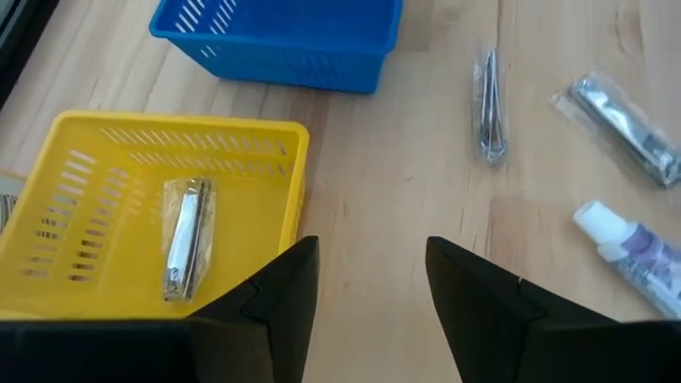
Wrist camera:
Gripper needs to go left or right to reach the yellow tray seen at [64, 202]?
Easy: left.

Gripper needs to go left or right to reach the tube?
Easy: right.

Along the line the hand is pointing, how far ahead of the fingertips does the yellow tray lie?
89 millimeters ahead.

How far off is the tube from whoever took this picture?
Its depth is about 171 millimeters.

